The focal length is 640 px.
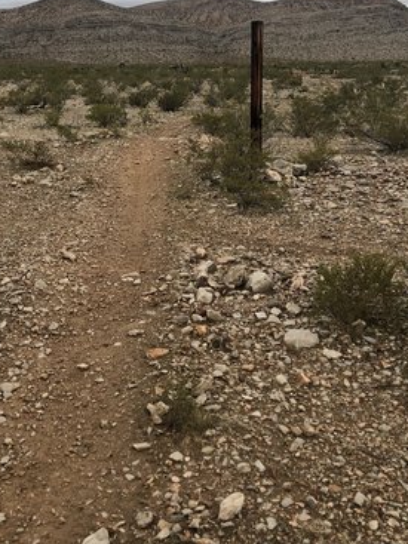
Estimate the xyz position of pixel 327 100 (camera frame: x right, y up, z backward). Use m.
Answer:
(3.37, 4.72, -17.40)

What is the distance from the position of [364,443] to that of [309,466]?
43 centimetres

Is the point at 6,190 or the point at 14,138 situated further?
the point at 14,138

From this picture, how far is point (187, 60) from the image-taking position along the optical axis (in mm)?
66211

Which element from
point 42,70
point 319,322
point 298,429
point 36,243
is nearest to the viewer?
point 298,429

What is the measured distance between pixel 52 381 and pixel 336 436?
211 cm

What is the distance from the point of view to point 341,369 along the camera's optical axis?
16.4 ft

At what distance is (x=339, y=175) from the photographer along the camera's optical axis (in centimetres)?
997

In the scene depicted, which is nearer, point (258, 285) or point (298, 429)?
point (298, 429)

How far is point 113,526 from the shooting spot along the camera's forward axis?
368 cm

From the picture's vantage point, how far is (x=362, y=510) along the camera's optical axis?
382 centimetres

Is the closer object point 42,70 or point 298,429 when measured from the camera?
point 298,429

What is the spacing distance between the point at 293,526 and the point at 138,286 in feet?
10.4

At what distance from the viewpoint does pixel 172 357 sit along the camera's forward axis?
5137 millimetres

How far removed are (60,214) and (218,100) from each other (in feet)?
39.7

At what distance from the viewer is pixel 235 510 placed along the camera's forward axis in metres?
3.75

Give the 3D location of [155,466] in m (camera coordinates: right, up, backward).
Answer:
(-0.31, -1.21, -4.10)

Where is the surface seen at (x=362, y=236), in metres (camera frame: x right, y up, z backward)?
(1.83, 0.42, -7.51)

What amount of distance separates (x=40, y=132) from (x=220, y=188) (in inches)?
269

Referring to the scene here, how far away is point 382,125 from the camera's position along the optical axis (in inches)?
472

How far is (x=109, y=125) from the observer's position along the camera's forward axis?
14978 millimetres

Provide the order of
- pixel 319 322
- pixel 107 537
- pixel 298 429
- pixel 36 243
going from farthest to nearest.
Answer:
1. pixel 36 243
2. pixel 319 322
3. pixel 298 429
4. pixel 107 537

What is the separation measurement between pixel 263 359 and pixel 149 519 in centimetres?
177
